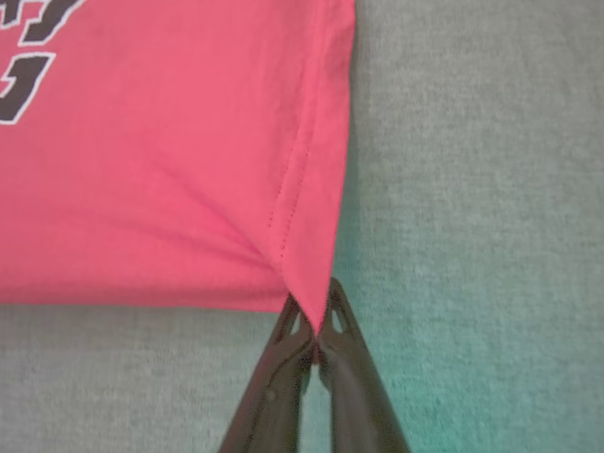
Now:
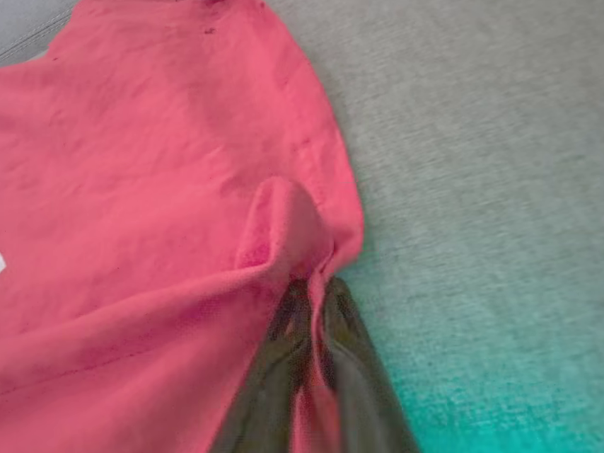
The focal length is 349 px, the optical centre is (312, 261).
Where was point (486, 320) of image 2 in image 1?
[481, 351]
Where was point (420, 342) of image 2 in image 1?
[429, 354]
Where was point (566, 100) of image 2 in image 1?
out of view
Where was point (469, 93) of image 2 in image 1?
[531, 153]
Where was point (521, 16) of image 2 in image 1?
[600, 88]
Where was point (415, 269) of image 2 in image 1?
[441, 298]
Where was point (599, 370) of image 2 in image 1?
[543, 405]
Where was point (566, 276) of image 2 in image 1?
[547, 335]
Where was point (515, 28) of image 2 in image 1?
[591, 99]
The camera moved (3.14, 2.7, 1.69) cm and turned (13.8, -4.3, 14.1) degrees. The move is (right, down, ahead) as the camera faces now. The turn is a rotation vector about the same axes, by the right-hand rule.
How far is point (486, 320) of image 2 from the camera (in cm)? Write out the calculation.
Same point in image 1: (481, 351)
Lens distortion: small
With the camera's turn undone = (481, 351) rotated by (-13.8, 4.3, -14.1) degrees = (561, 399)
Shift in y = 399 - 320 = 79 px
Pixels from centre = 399 - 261 = 138 px
Depth = (focal length * move down - pixels from centre * move ahead) / shift = (349 * 2.7 - 138 * 1.69) / 79 = (942.3 - 233.22) / 79 = 709.08 / 79 = 9.0 cm
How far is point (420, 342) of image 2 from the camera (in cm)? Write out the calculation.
Same point in image 1: (429, 354)
Lens distortion: small
With the camera's turn undone = (429, 354) rotated by (-13.8, 4.3, -14.1) degrees = (504, 416)
Shift in x = 504 - 420 = 84 px
Pixels from centre = 504 - 312 = 192 px
Depth = (focal length * move right - pixels from centre * move ahead) / shift = (349 * 3.14 - 192 * 1.69) / 84 = (1095.86 - 324.48) / 84 = 771.38 / 84 = 9.2 cm
